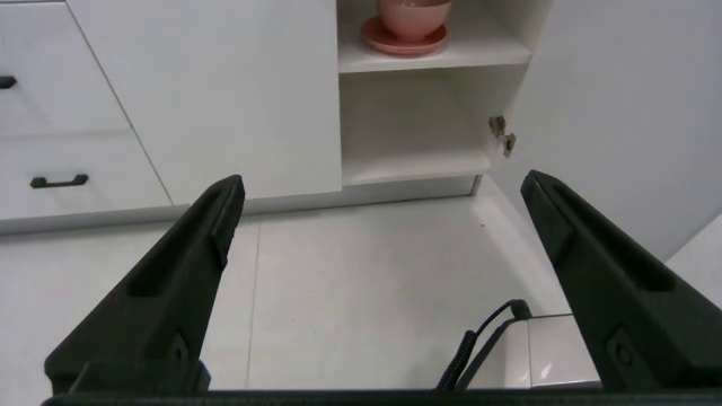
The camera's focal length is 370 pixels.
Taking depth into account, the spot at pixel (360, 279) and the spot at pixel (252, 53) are 49.6 centimetres apart.
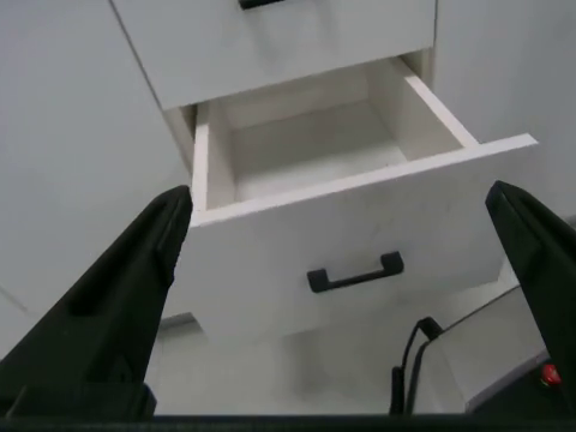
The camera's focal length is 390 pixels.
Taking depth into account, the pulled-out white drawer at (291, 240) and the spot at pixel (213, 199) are 14.5 centimetres apart.
